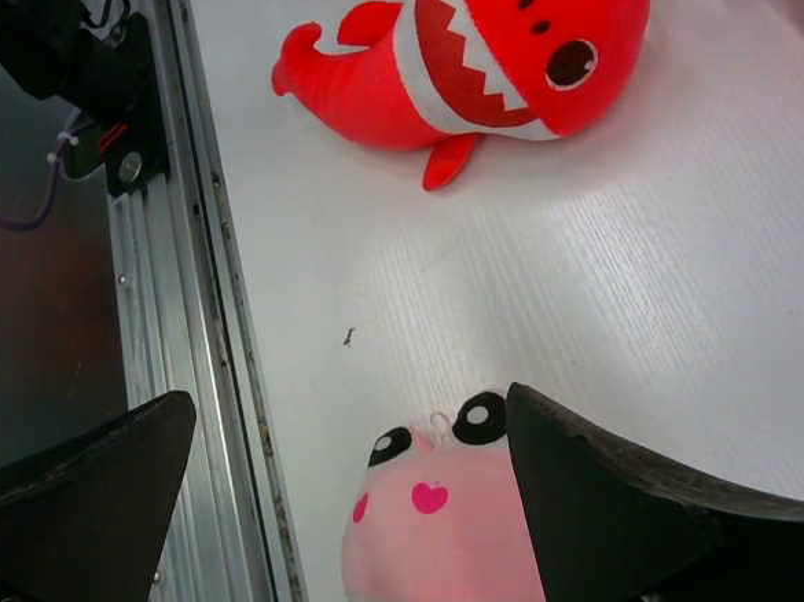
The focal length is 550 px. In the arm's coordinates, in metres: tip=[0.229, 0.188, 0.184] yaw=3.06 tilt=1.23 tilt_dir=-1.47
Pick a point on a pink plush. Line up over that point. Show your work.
Pink plush: pixel (441, 582)
Where the gripper would land: (464, 439)
Error right in the picture: about -0.006 m
Error up in the picture: about -0.056 m
Picture right, in the arm's axes = (cos(yaw), sin(yaw)) = (cos(3.06), sin(3.06)) = (-0.997, 0.082)
Picture up, in the arm's axes = (-sin(yaw), cos(yaw)) = (-0.082, -0.997)
Move = error right * picture right + error up * picture up = -0.006 * (-0.997, 0.082) + (-0.056) * (-0.082, -0.997) = (0.011, 0.055) m
Goal = tip + move = (0.229, 0.188) + (0.011, 0.055) = (0.240, 0.243) m
Length of the move = sqrt(0.011^2 + 0.055^2) = 0.056 m
Lined up already (within 0.02 m)? 0.056 >= 0.02, so no
